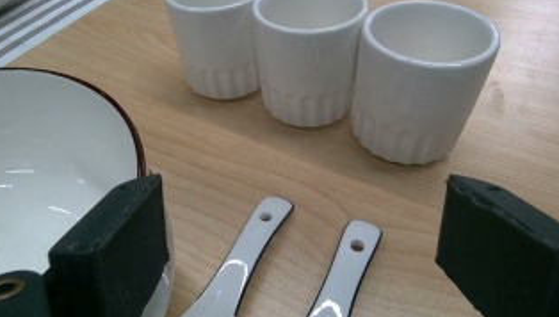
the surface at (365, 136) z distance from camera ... 22 cm.
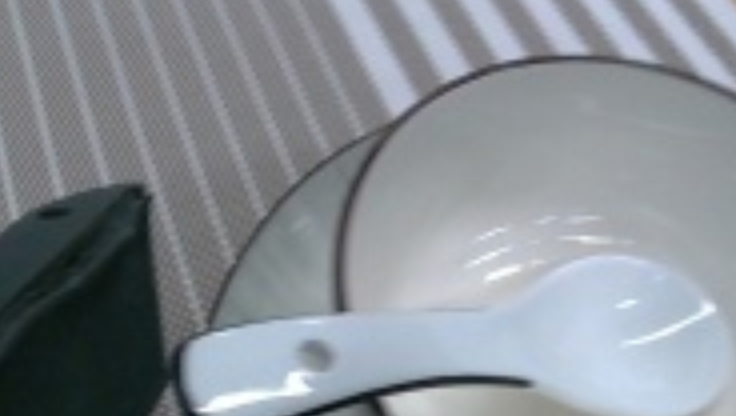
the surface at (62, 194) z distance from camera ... 26 cm.
